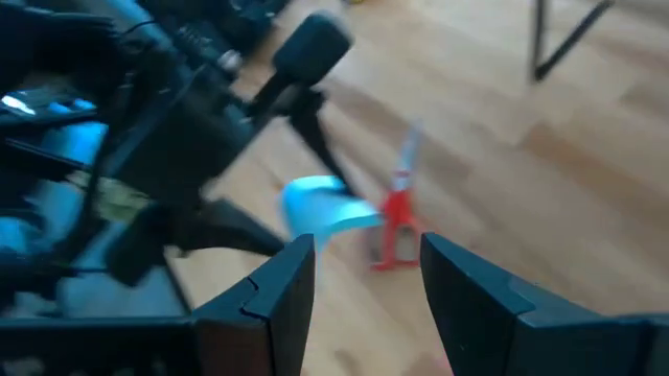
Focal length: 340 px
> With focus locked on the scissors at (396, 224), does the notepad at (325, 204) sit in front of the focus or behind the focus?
In front of the focus.
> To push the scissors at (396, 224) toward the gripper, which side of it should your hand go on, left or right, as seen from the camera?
Right.
